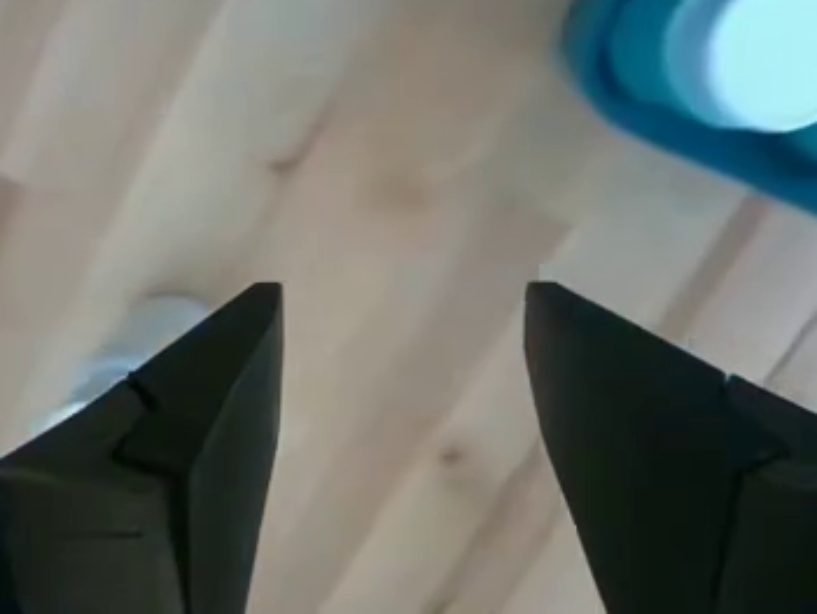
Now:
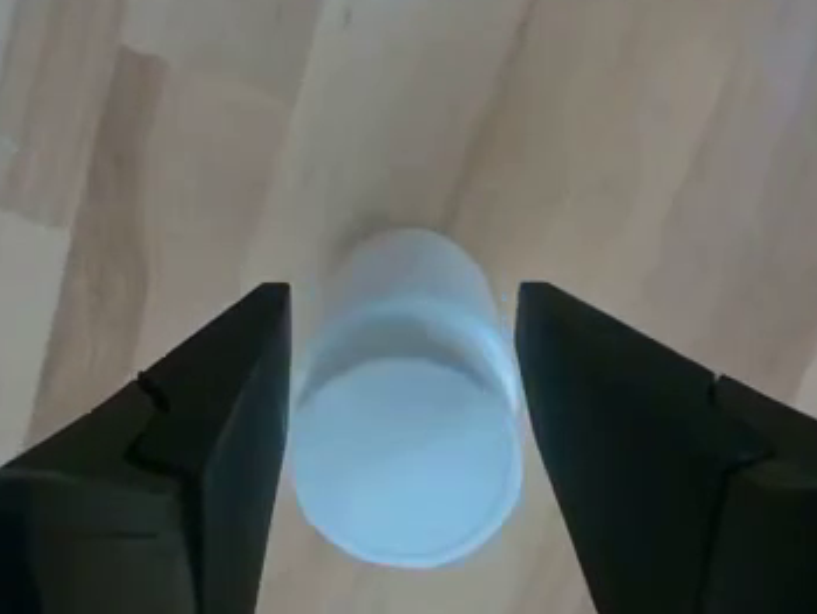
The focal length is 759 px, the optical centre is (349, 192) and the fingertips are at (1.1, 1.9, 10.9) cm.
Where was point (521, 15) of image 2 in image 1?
[264, 210]
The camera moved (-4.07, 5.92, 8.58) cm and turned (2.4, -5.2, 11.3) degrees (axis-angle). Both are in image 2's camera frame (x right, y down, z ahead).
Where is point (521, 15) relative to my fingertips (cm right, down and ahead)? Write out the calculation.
Match in image 1: (264, 210)
Lens distortion: small
Corrected for the turn = (264, 210) rotated by (-2.4, 5.2, -11.3) degrees = (341, 251)
Parallax in y = 251 - 15 = 236 px
Pixels from centre = 251 - 192 = 59 px
Depth = (focal length * move down - pixels from centre * move ahead) / parallax = (759 * 5.92 - 59 * 8.58) / 236 = (4493.28 - 506.22) / 236 = 3987.06 / 236 = 16.9 cm
Right of the camera = (x - centre x) * depth / focal length = (521 - 349) * 16.9 / 759 = 3.8 cm
Down from the camera = (y - centre y) * depth / focal length = (15 - 192) * 16.9 / 759 = -3.9 cm
From the fingertips = (right, down, depth) - fingertips = (3.8, -3.9, 16.9) - (1.1, 1.9, 10.9) = (2.7, -5.8, 6.0) cm
Would the fingertips close on that exact spot? no
